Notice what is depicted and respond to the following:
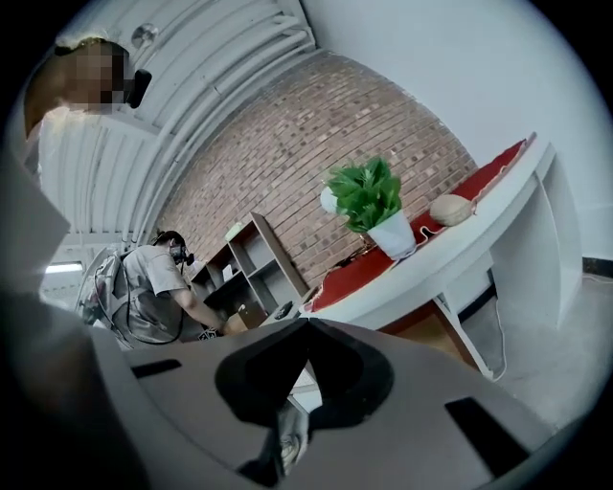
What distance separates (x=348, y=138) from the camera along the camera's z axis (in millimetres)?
790

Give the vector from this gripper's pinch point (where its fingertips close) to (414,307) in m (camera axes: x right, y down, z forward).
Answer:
(0.227, 0.072, 0.142)

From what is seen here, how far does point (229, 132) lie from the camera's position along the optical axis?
1.060 meters

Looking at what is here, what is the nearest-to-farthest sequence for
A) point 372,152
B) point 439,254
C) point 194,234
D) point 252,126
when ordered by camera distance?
point 439,254 < point 372,152 < point 252,126 < point 194,234

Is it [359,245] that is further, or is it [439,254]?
[359,245]

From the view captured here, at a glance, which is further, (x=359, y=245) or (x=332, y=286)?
(x=359, y=245)

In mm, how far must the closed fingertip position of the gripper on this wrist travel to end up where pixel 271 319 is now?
600

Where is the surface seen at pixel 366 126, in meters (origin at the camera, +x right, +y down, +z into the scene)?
(0.383, -0.792, 0.750)

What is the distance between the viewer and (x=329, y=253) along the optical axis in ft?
2.832

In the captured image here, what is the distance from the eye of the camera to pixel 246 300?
3.418 feet

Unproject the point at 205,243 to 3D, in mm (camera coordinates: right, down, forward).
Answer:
(-938, -35, 1168)

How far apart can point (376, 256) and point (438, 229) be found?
21.6cm

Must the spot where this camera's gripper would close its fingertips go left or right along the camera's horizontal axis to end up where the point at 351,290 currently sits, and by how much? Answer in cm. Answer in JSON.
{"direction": "right", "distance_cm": 10.8}

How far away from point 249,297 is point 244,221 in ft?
1.889

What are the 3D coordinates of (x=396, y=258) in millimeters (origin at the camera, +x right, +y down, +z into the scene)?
(214, 28, 319)

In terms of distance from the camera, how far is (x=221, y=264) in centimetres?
107.5

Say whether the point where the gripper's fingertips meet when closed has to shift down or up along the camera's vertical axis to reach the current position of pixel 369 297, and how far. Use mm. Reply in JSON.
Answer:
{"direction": "down", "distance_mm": 42}

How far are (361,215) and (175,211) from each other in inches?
77.96

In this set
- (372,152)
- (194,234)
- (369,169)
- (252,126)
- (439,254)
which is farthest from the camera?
(194,234)

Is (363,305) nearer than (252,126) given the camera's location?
Yes

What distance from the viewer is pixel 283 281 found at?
37.17 inches

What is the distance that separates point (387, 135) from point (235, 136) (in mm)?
1241

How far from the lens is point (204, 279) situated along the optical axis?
1.155m

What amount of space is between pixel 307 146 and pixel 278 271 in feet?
2.849

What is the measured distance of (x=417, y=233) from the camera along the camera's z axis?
32.0 centimetres

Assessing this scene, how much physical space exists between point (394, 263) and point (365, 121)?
1.007m

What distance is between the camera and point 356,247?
2.681ft
